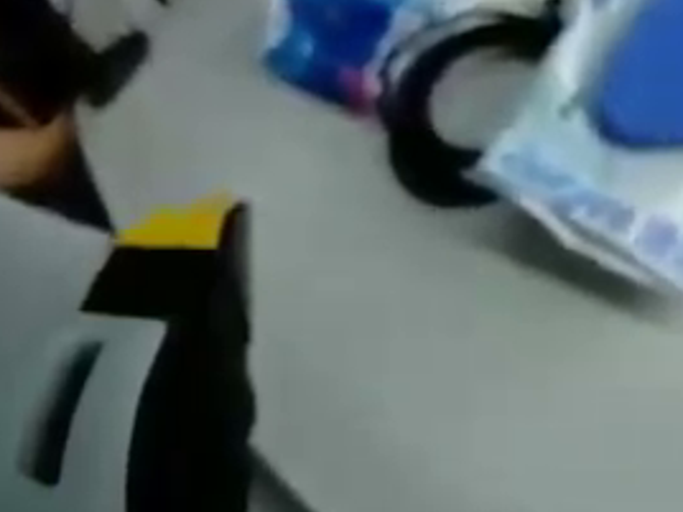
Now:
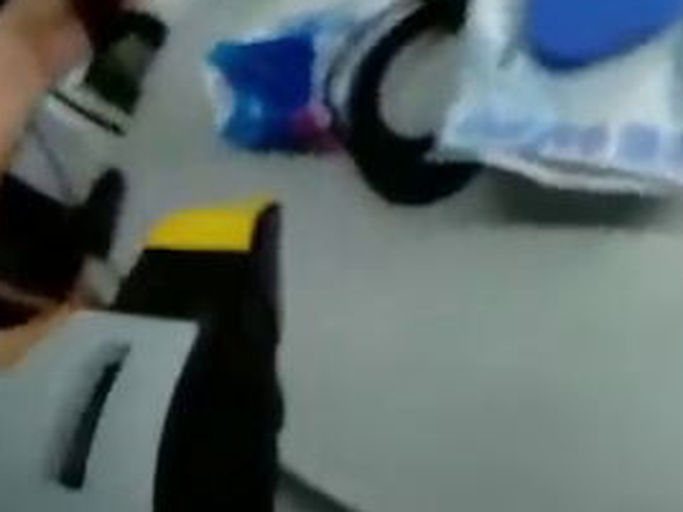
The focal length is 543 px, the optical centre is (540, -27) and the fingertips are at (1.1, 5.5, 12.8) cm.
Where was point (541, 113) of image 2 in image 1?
[582, 175]
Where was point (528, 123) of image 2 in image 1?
[568, 180]
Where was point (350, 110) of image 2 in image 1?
[401, 92]
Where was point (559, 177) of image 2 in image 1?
[578, 242]
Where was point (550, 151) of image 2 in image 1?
[580, 215]
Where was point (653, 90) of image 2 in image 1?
out of view
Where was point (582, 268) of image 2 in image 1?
[585, 337]
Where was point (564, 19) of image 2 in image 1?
[634, 94]
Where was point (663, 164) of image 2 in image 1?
[671, 265]
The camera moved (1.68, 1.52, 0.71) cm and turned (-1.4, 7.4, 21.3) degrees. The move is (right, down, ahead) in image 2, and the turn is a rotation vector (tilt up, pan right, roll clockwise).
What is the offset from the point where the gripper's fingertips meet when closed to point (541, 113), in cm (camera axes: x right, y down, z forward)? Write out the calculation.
Same point in image 1: (582, 175)
Lens distortion: too large to triangulate
Estimated depth ≈ 19.7 cm
Right of the camera = (x - centre x) × depth / focal length = (541 - 540) × 19.7 / 543 = 0.0 cm
Down from the camera = (y - centre y) × depth / focal length = (113 - (-27)) × 19.7 / 543 = 5.1 cm
From the fingertips = (right, down, depth) - fingertips = (0.0, 5.1, 19.7) - (1.1, 5.5, 12.8) = (-1.1, -0.4, 6.9) cm
Between the fingers? no
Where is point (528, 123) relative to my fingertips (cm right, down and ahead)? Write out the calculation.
Same point in image 1: (568, 180)
Lens distortion: too large to triangulate
Estimated depth ≈ 19.3 cm
Right of the camera ≈ -0.4 cm
Down from the camera ≈ 5.5 cm
From the fingertips = (right, down, depth) - fingertips = (-0.4, 5.5, 19.3) - (1.1, 5.5, 12.8) = (-1.5, 0.0, 6.5) cm
Between the fingers? no
